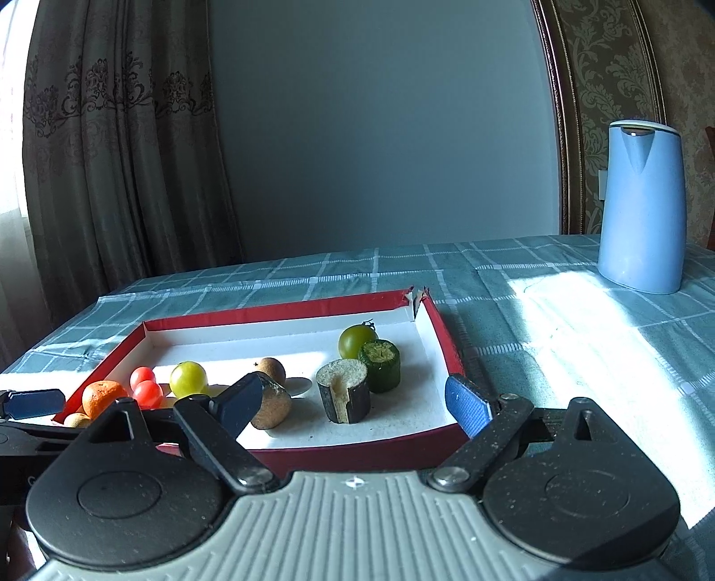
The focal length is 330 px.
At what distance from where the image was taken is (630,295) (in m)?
0.32

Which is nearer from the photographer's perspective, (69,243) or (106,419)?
(106,419)

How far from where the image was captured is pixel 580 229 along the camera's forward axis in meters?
0.81

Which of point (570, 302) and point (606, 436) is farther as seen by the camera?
point (570, 302)

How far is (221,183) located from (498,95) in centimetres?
108.3

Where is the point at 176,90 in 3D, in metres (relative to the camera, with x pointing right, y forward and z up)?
(-0.666, 0.942, 0.779)

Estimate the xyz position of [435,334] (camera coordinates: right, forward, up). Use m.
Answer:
(0.068, 0.274, -0.030)

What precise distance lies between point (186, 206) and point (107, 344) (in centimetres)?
89.7

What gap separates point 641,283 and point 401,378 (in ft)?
1.19

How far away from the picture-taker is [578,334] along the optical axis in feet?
0.88

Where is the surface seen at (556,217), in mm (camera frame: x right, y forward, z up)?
(638, 894, 254)

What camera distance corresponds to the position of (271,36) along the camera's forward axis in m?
0.97

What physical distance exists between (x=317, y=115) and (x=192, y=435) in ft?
3.96

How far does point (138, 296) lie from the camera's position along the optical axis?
1.769 feet

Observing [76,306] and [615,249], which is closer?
[615,249]

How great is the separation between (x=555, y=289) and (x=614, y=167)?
20.5cm

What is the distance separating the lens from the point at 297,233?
4.153ft

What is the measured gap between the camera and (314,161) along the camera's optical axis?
1.13 m

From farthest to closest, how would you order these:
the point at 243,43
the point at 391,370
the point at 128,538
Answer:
the point at 243,43 > the point at 391,370 > the point at 128,538

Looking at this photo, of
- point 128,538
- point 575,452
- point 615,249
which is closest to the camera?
point 128,538

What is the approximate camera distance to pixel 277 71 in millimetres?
1029

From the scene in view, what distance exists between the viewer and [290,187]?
1.20 metres

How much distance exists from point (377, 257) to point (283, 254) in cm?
82.2
